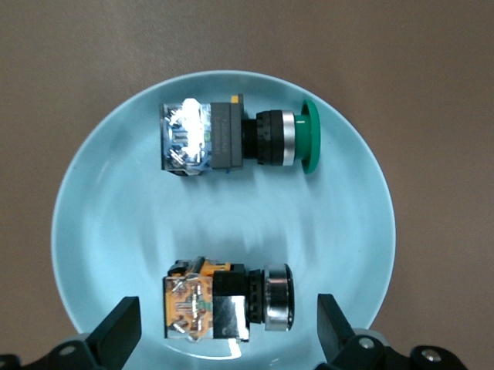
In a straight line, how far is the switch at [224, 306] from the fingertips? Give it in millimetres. Roughly 14 millimetres
